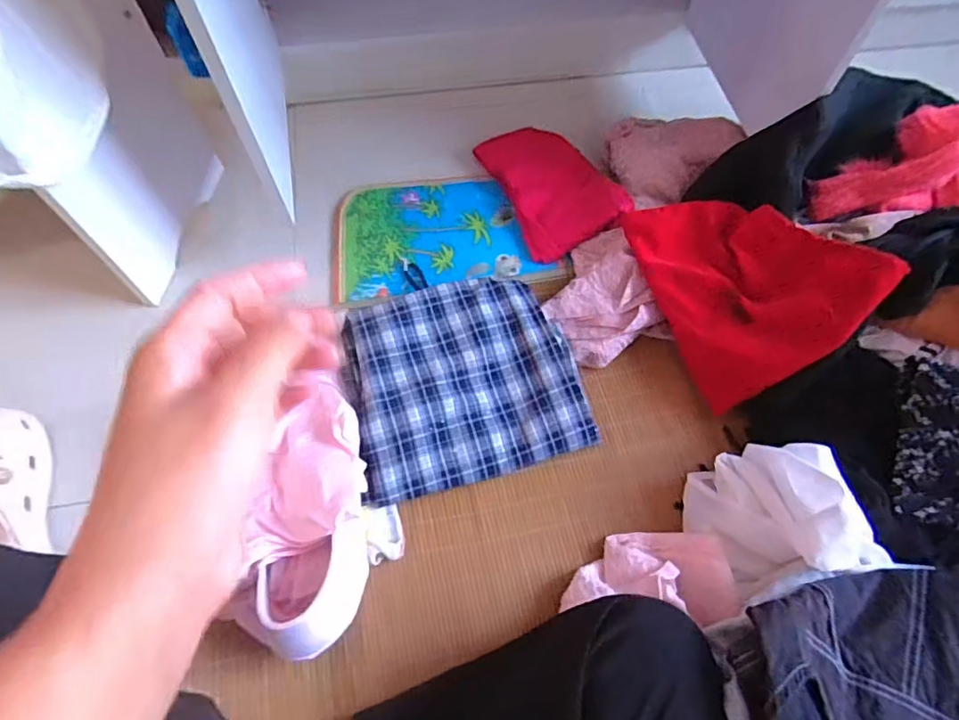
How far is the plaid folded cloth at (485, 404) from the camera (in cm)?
65.1
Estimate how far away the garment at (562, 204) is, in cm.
78.9
